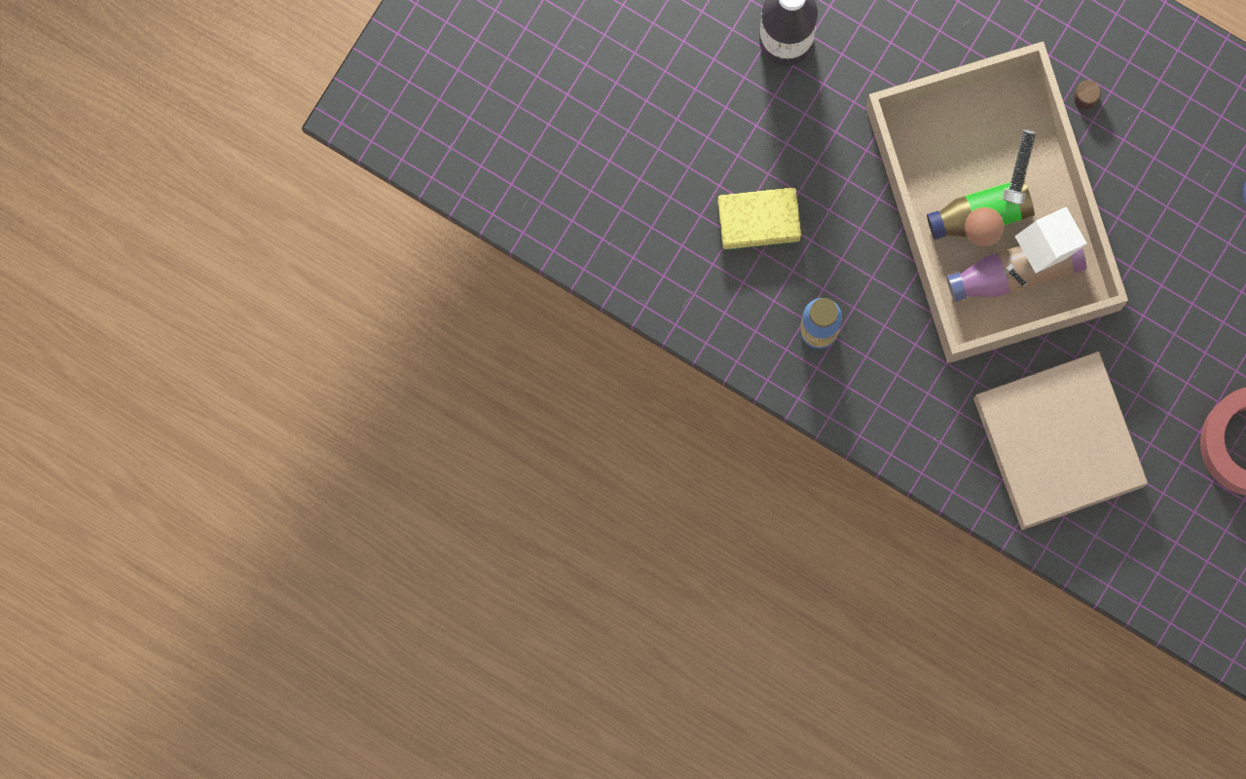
Can I get the width of the box near 1060,440?
Answer:
0.14 m.
Grasp planning: width of the cube near 1050,240?
Answer:
0.06 m.
How much distance separates the camera from the box near 1060,440?
Answer:
4.47 m.
Compute the depth of the bottle near 821,323 in camera coordinates.
Answer:
4.40 m.
